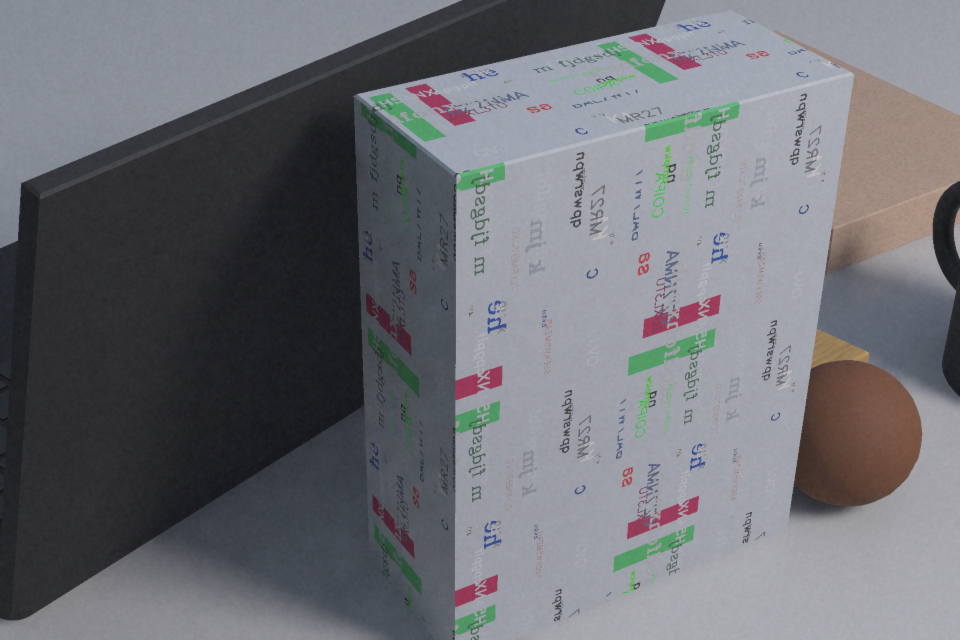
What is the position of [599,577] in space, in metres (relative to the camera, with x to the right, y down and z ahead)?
(0.043, 0.092, 0.566)

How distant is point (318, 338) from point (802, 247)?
0.186 meters

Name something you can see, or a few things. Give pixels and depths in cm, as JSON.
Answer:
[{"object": "ball", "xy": [856, 434], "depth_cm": 58.8}, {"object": "box", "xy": [589, 314], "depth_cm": 50.0}]

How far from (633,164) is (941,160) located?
0.396 metres

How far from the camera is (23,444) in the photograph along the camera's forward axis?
1.616ft

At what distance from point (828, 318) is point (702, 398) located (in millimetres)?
213

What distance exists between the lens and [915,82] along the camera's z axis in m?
0.972

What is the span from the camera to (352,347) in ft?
2.072

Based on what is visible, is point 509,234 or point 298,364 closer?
point 509,234

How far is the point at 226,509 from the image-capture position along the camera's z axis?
618 mm

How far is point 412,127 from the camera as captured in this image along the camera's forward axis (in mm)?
472

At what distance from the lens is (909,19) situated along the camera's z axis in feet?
3.479

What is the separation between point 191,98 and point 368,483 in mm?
435

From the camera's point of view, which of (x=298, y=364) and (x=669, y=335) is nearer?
(x=669, y=335)

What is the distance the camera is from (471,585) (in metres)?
0.532

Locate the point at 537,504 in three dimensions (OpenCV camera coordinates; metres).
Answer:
(0.019, 0.062, 0.530)

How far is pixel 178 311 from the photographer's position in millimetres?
514

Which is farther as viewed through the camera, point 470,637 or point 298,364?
point 298,364
